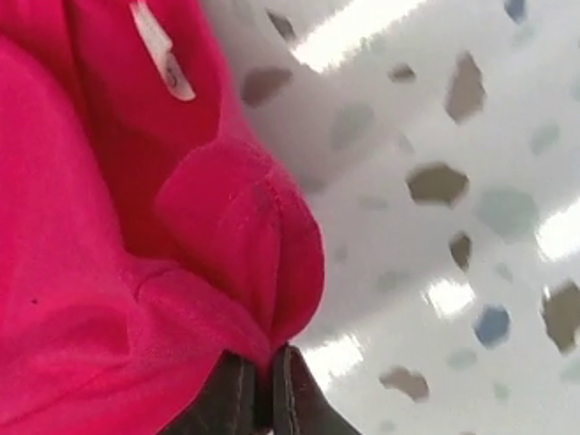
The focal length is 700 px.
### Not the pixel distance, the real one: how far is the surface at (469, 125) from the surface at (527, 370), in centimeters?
9.5 cm

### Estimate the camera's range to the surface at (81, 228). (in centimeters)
25.4 cm

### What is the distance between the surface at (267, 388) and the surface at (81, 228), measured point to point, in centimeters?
15.5 cm

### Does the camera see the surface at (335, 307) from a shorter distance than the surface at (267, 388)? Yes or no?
no

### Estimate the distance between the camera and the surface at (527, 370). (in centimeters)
26.0 cm

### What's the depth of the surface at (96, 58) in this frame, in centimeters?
27.0 cm

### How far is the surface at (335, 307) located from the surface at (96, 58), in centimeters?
13.4 cm

